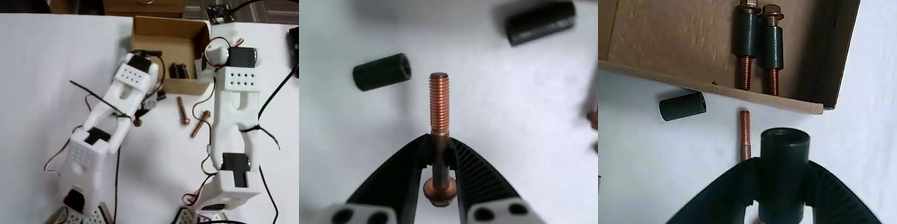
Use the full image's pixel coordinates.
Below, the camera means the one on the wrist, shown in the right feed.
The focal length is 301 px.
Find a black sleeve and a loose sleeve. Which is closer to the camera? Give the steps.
Black sleeve: pixel (783, 193), depth ~ 12.7 cm
Loose sleeve: pixel (683, 105), depth ~ 24.3 cm
Depths: 12.7 < 24.3
Answer: black sleeve
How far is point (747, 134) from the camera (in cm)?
25.3
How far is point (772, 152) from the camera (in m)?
0.12
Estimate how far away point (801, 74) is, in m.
0.26
